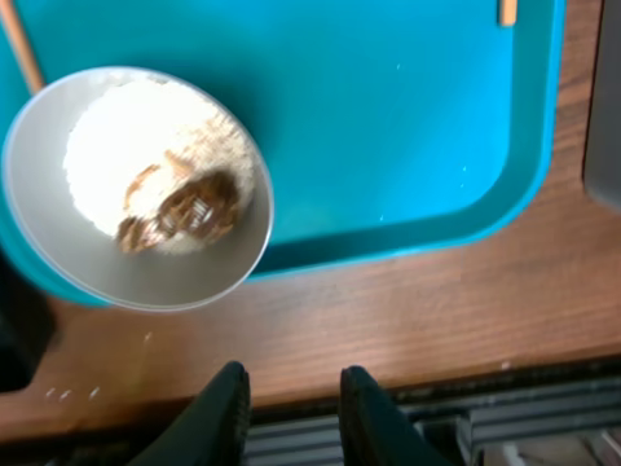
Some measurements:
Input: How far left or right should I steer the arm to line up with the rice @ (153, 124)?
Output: Should be 2.7 inches left.
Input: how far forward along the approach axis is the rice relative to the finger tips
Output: Roughly 5.3 inches.
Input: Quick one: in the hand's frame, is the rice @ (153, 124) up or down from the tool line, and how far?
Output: It's 1.2 inches up.
